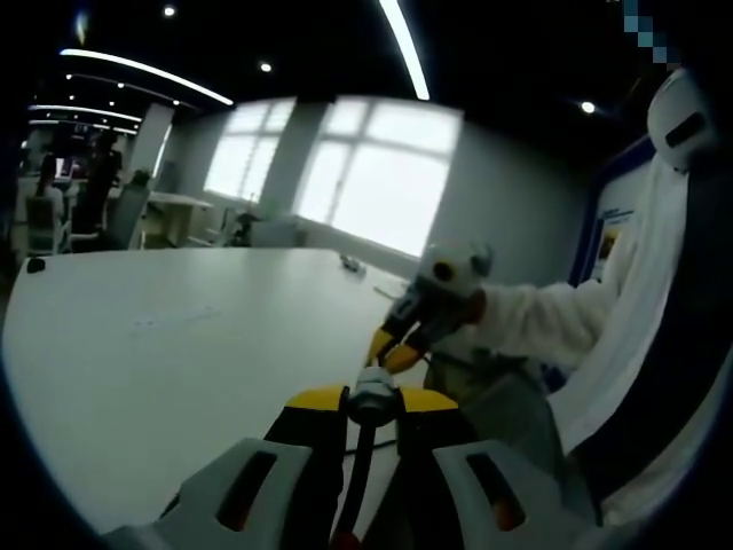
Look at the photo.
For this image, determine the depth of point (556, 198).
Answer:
roughly 5.9 ft
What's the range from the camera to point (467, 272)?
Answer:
roughly 0.9 ft
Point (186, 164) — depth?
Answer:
roughly 11.5 ft
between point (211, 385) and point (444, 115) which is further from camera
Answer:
point (444, 115)
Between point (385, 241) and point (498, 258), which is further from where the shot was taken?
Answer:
point (385, 241)
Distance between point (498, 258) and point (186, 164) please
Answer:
roughly 18.4 ft
